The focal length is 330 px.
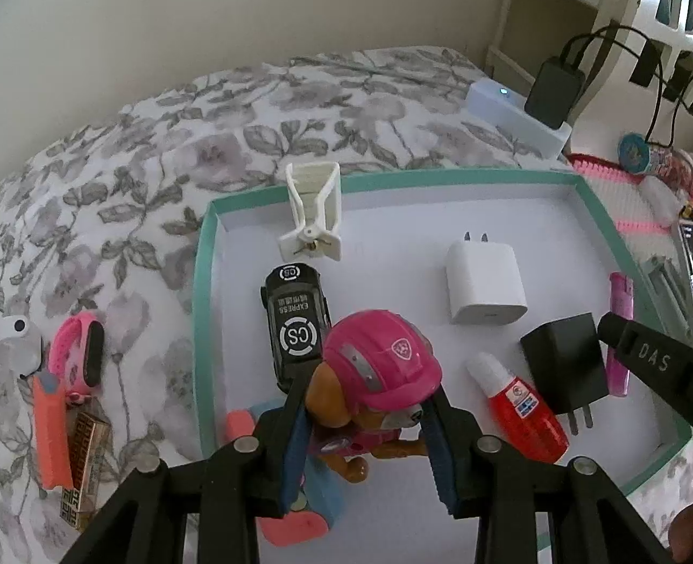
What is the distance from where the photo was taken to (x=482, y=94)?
0.934ft

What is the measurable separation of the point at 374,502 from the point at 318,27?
0.539m

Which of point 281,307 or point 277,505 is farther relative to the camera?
point 281,307

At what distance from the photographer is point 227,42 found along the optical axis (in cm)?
35.7

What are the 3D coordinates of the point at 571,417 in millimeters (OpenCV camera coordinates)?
(136, 81, 154)

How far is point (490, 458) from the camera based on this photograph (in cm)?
6.7

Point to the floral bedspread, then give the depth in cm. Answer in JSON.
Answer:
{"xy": [122, 197], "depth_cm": 24.7}

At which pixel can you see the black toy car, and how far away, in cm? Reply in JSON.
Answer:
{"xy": [294, 324], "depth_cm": 15.8}

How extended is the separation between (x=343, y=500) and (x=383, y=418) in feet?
0.279

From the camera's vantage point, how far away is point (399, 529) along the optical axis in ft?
0.435

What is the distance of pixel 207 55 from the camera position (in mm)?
362

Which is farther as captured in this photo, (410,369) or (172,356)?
(172,356)

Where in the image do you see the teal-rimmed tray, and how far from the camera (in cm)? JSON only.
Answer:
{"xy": [203, 273], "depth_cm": 18.0}

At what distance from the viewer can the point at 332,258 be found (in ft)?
0.625

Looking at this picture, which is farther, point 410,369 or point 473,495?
point 410,369

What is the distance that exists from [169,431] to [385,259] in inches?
6.73

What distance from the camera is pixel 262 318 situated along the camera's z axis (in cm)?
19.1

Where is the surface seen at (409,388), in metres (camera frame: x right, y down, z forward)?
(0.018, 0.030, 0.088)

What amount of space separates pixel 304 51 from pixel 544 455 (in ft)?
1.755

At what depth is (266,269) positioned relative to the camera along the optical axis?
0.206 meters
